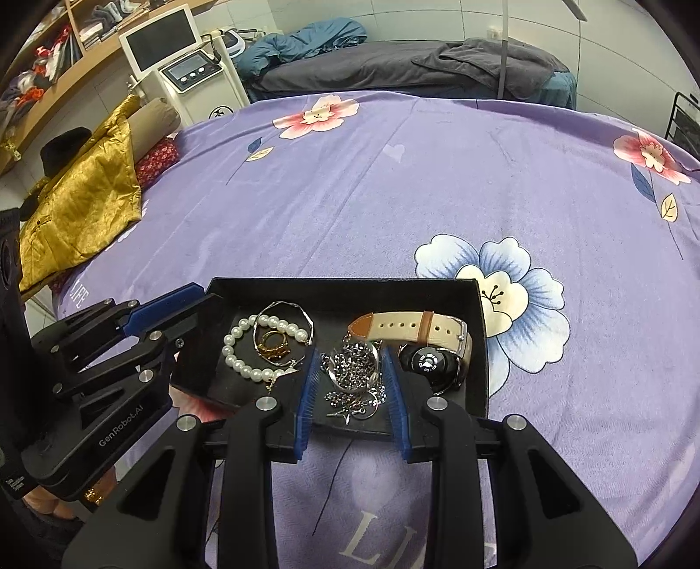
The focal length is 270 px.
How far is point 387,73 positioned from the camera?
0.659m

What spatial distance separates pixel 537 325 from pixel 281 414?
177 millimetres

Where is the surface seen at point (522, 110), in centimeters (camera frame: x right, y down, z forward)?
(27.5, -27.4, 29.5)

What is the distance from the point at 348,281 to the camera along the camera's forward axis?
0.172 meters

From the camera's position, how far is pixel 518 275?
0.184 m

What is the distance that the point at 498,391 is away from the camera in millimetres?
141

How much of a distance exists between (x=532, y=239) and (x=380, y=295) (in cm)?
15.3

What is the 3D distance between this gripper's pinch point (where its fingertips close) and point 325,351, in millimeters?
64

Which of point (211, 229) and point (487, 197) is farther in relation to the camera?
point (211, 229)

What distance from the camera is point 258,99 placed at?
4.034 feet

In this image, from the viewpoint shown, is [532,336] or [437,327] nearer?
[437,327]

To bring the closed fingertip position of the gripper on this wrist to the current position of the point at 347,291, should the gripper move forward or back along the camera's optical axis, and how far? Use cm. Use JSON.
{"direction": "forward", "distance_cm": 5.0}

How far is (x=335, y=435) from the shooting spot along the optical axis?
0.153 metres

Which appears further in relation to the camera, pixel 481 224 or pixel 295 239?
pixel 295 239

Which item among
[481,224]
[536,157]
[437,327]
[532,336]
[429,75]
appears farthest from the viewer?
[429,75]

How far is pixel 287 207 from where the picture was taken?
0.981 ft

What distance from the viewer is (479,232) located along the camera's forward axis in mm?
221

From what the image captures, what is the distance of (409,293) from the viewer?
6.72 inches

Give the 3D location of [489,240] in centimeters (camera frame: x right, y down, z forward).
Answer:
(12.4, -3.8, 21.3)

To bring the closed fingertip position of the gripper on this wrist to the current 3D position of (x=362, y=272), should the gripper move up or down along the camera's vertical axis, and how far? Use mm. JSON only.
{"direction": "up", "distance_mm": 46}

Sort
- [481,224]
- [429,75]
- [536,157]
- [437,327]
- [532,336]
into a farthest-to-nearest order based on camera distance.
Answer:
[429,75] > [536,157] > [481,224] > [532,336] > [437,327]

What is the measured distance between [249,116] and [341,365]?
0.640 m

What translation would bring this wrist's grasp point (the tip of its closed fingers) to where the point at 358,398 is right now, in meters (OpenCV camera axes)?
(0.005, 0.038, 0.035)

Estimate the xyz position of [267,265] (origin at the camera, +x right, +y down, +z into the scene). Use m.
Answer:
(-0.080, -0.018, 0.254)

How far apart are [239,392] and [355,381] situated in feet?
0.298

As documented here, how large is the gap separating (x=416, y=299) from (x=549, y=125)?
1.260 ft

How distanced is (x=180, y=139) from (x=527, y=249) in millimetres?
876
